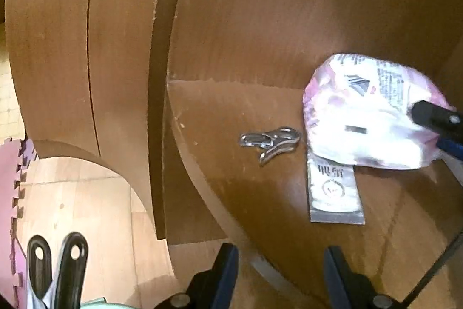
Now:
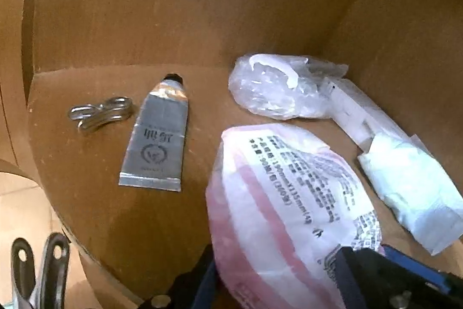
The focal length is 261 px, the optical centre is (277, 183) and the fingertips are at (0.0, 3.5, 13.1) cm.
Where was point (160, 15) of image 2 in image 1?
[307, 41]
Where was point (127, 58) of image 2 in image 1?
[269, 78]
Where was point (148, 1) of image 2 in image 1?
[297, 26]
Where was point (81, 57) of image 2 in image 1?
[222, 70]
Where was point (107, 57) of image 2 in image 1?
[249, 75]
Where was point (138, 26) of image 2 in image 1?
[285, 50]
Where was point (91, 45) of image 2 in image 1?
[233, 60]
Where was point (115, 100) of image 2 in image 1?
[282, 129]
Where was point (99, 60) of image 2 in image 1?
[240, 76]
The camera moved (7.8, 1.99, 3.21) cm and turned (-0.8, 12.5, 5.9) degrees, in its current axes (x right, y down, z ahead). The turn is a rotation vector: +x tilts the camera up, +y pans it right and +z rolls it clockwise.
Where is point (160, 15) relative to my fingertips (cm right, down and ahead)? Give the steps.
Same point in image 1: (307, 41)
Lens distortion: too large to triangulate
Estimated depth ≈ 19.5 cm
Right of the camera ≈ -11.3 cm
Down from the camera ≈ -16.2 cm
From the fingertips = (right, down, depth) - fingertips = (-11.3, -16.2, 19.5) - (0.0, 3.5, 13.1) = (-11.3, -19.7, 6.4) cm
Would closing now pinch that exact spot? no
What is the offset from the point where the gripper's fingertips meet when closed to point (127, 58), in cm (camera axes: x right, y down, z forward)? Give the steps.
Same point in image 1: (269, 78)
Lens distortion: too large to triangulate
Estimated depth ≈ 20.9 cm
Right of the camera ≈ -15.1 cm
Down from the camera ≈ -12.6 cm
From the fingertips = (right, down, depth) - fingertips = (-15.1, -12.6, 20.9) - (0.0, 3.5, 13.1) = (-15.1, -16.1, 7.8) cm
Would closing now pinch that exact spot? no
